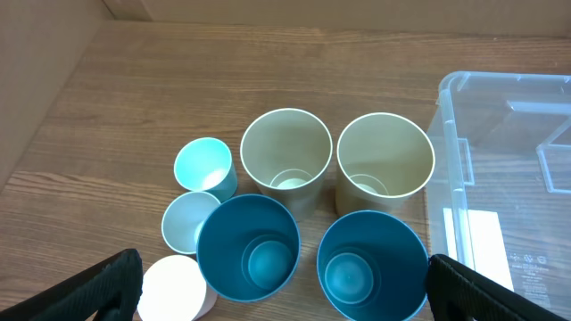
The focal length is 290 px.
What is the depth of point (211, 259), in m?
0.273
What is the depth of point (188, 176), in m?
0.399
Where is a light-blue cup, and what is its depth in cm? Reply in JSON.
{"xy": [205, 172], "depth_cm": 42.4}
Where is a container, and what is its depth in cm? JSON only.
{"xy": [498, 186], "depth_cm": 41.8}
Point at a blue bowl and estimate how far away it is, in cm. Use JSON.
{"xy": [248, 246], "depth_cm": 37.0}
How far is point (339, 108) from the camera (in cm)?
49.8
